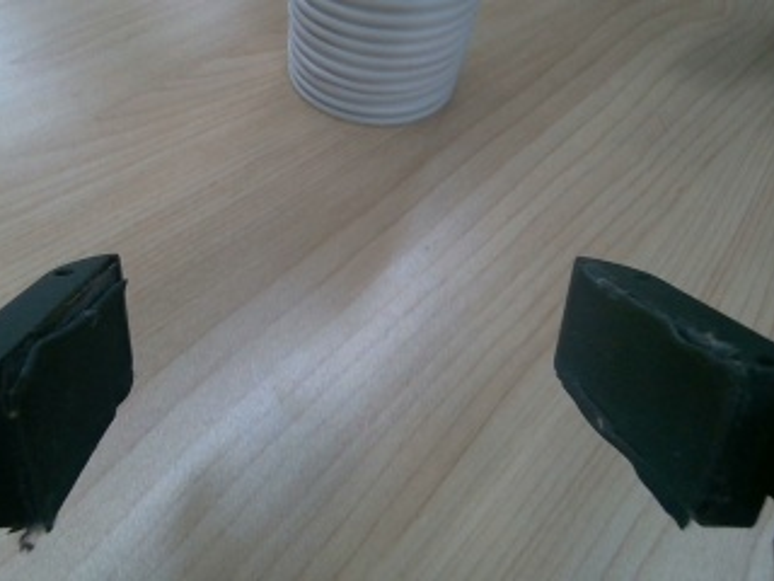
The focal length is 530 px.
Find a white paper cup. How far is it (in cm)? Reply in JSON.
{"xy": [373, 49], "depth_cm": 18.4}
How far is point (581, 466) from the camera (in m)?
0.139
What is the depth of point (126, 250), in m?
0.171
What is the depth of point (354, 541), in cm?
12.7
